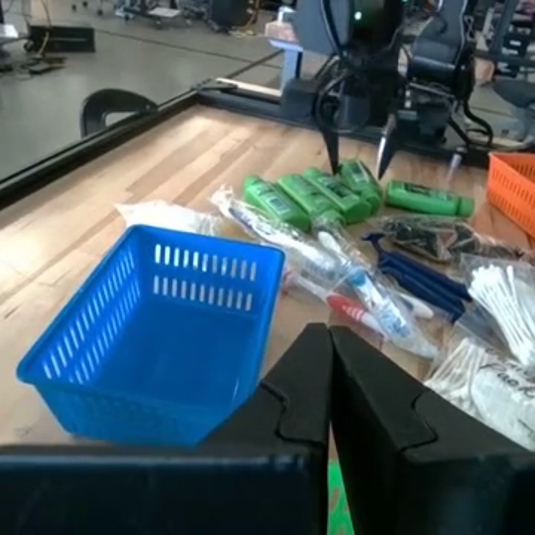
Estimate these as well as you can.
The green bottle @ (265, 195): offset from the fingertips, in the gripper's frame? left: 29 mm / down: 36 mm / forward: 378 mm
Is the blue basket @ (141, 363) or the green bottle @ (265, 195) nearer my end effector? the blue basket
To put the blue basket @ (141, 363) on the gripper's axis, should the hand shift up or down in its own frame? down
